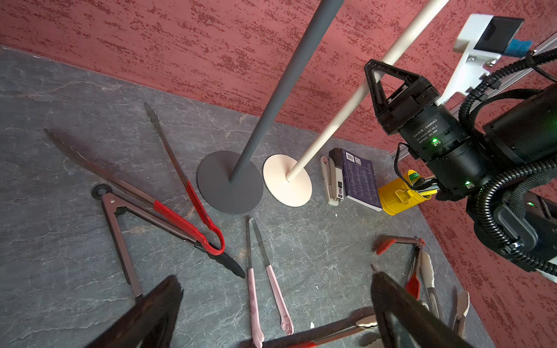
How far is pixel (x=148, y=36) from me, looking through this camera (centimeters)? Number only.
37.5
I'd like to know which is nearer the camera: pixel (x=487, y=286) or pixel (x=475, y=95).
pixel (x=475, y=95)
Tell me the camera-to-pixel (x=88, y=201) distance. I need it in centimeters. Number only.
28.0
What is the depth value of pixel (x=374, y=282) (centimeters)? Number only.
9.5
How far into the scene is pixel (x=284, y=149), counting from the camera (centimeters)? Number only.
54.3
